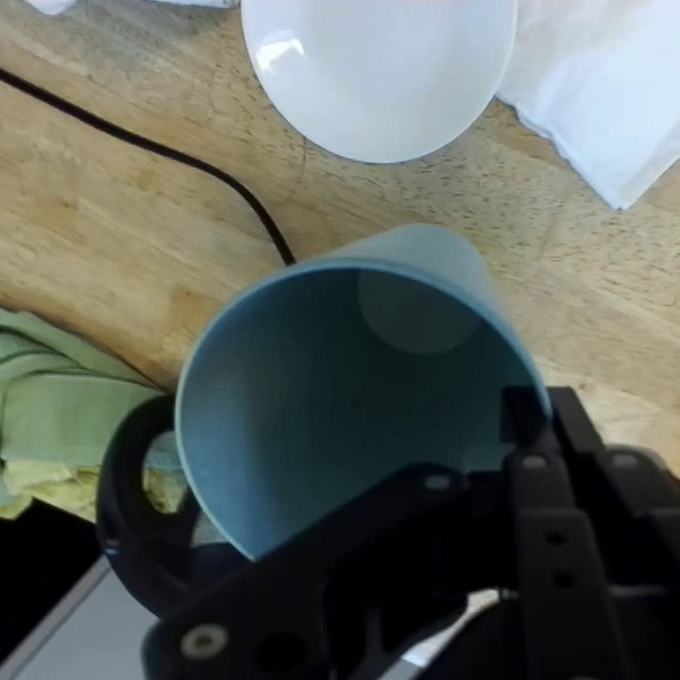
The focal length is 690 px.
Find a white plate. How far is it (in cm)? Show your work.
Location: (380, 69)
Opposite edges: (260, 81), (499, 81)
Span in pixels = 499 - 260 = 239 px
Actual span: about 15.2 cm
Distance = focal length * actual span / span in pixels = 690 * 15.2 / 239 = 43.9 cm
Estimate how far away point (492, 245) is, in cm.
47.3
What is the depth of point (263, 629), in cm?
8.7
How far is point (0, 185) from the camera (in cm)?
54.4
